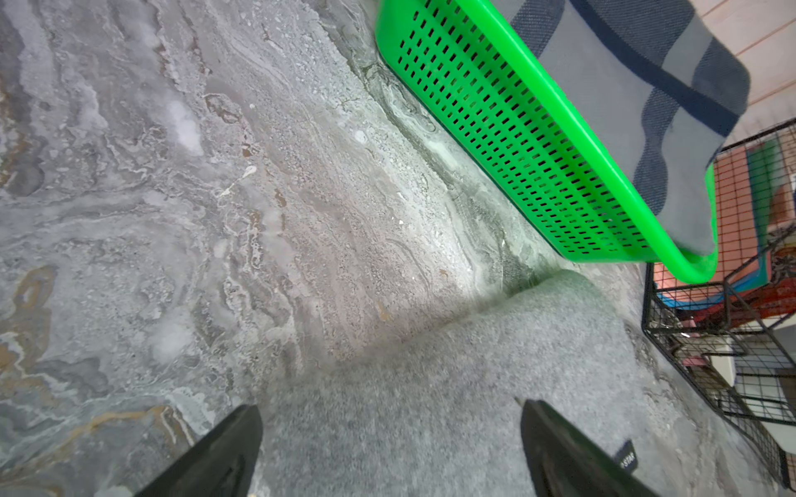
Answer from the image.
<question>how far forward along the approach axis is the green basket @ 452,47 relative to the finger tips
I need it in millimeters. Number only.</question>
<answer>170</answer>
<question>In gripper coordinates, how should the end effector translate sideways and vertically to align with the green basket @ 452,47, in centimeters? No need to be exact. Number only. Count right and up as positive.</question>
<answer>[4, 12]</answer>
